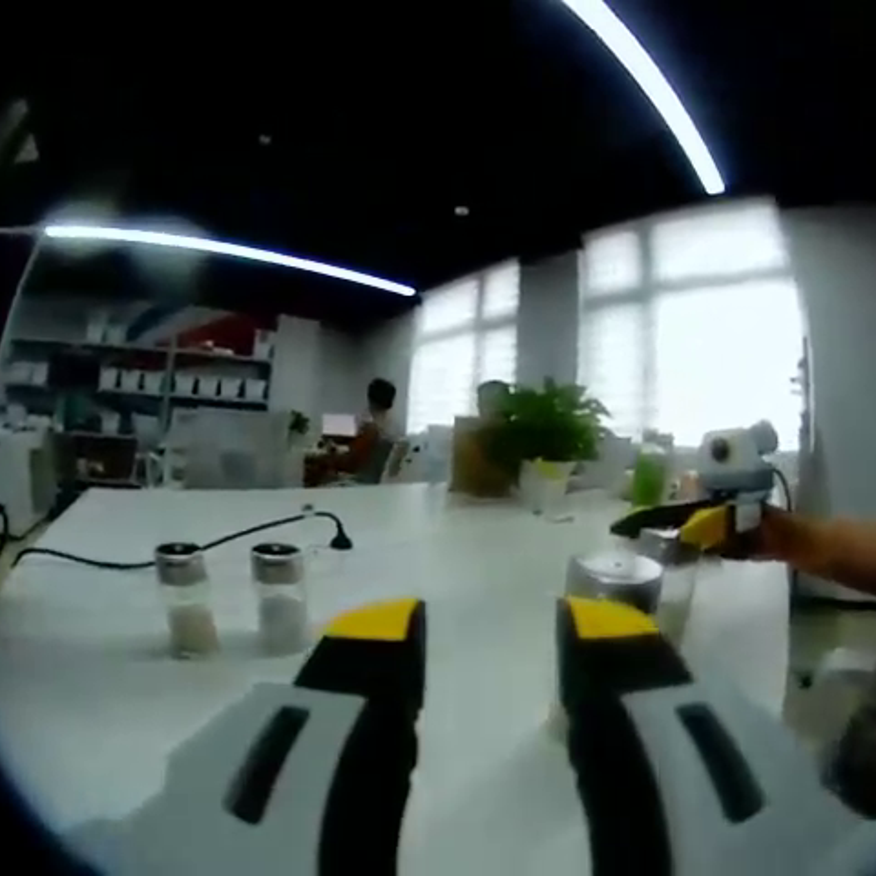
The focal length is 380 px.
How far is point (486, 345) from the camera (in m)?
3.730
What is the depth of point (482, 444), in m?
1.222
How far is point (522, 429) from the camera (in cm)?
111.4
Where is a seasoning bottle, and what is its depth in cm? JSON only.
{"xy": [278, 566], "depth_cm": 25.8}
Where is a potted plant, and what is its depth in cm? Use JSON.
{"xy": [546, 429], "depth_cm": 109.5}
